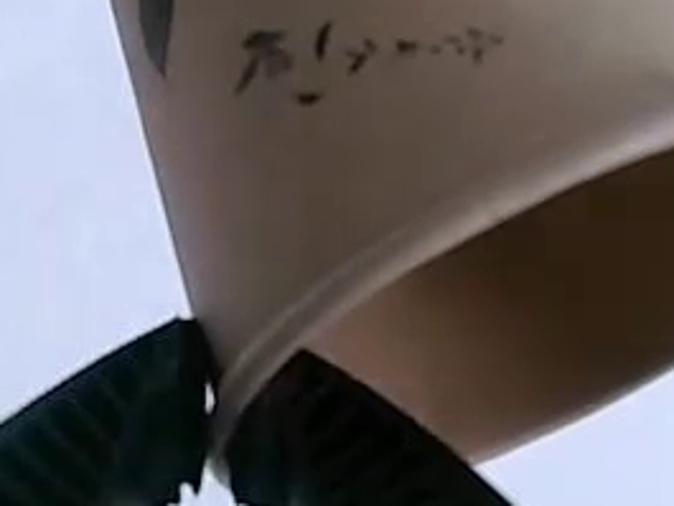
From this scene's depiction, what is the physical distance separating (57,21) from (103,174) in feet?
0.136

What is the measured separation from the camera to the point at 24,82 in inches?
11.35

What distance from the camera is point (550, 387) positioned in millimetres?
167

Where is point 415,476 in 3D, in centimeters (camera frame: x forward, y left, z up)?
(10.8, -0.7, -2.1)

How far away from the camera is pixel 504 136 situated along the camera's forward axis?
0.326 feet

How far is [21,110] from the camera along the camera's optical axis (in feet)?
0.944

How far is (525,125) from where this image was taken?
9.9 cm

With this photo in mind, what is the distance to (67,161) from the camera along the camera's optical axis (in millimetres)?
293

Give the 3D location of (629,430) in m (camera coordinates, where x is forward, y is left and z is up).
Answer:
(0.400, -0.100, -0.061)

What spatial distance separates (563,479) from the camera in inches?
14.99

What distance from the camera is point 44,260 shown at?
0.288 metres

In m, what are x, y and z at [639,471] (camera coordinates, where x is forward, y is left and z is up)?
(0.401, -0.103, -0.075)

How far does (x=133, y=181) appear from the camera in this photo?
0.303 meters
